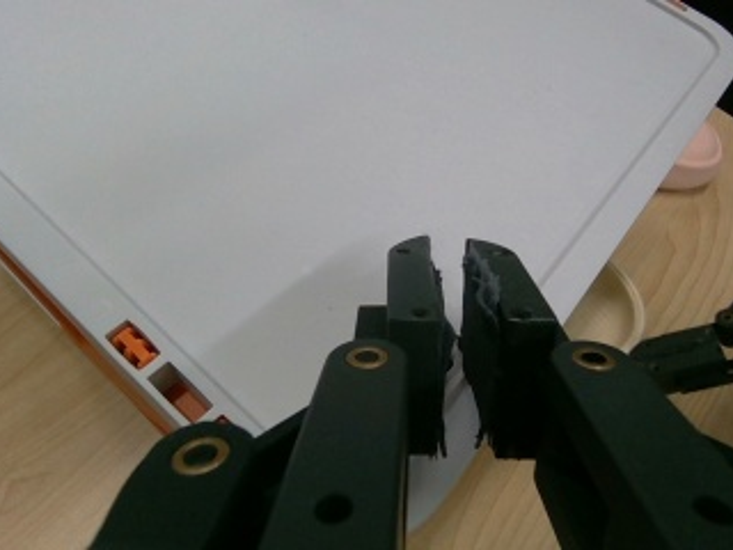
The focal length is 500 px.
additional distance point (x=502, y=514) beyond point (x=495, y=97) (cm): 10.0
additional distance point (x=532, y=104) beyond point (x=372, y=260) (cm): 5.0
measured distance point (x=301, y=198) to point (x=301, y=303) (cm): 2.5
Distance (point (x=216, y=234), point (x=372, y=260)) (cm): 3.1
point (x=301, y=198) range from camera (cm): 10.6
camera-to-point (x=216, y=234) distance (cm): 9.8
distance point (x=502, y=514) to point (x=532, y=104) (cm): 20.3
